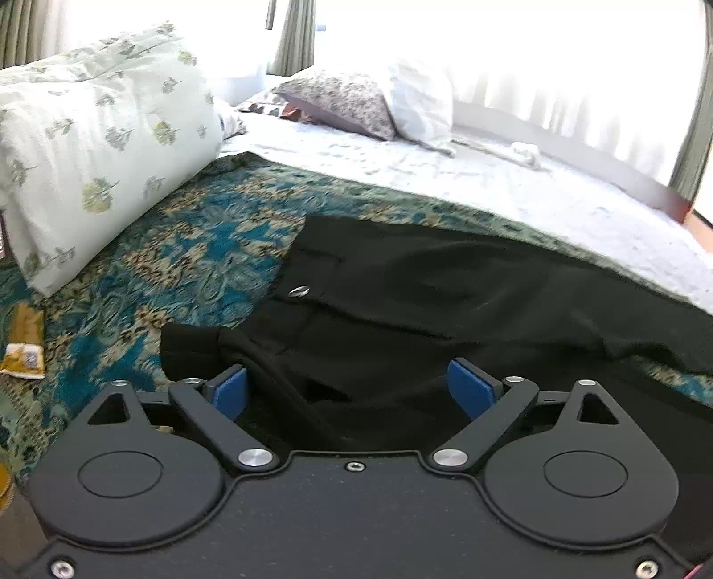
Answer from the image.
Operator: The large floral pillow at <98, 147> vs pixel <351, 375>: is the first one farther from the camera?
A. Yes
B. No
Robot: A. Yes
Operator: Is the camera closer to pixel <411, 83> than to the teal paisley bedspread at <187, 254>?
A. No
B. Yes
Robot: A. No
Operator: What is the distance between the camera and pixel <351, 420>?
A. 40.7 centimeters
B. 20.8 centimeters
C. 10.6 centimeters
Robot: B. 20.8 centimeters
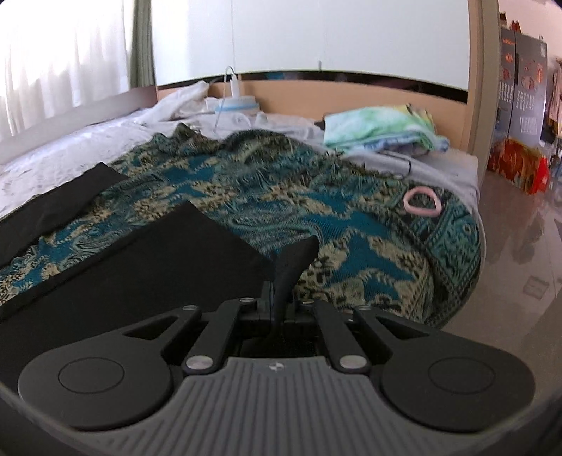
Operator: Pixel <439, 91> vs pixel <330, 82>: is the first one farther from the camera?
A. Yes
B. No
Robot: B. No
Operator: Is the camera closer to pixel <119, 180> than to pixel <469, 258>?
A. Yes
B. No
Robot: B. No
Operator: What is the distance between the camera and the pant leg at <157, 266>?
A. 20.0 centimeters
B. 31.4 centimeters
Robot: A. 20.0 centimeters
